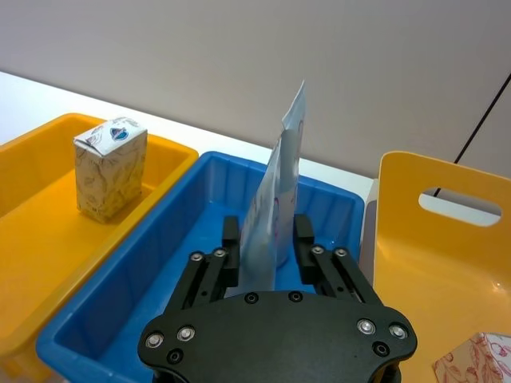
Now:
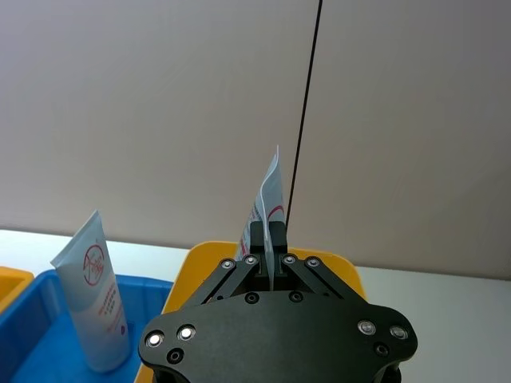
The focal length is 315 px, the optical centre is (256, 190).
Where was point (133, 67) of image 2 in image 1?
out of view
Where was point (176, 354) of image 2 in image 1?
on the gripper
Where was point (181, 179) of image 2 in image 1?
[350, 83]
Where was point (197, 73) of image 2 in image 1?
out of view
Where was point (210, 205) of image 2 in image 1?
[374, 120]
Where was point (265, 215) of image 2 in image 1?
moved
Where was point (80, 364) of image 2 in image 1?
hidden
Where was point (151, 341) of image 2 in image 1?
on the gripper
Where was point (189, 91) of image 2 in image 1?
out of view
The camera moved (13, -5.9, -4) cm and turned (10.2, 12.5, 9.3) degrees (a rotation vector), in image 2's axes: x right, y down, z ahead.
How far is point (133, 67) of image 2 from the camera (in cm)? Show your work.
In image 1: out of view, so can't triangulate
Depth by eye ≈ 41.9 cm
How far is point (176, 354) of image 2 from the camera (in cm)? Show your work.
In image 1: it moves with the camera, so can't triangulate
Depth by eye ≈ 9.8 cm
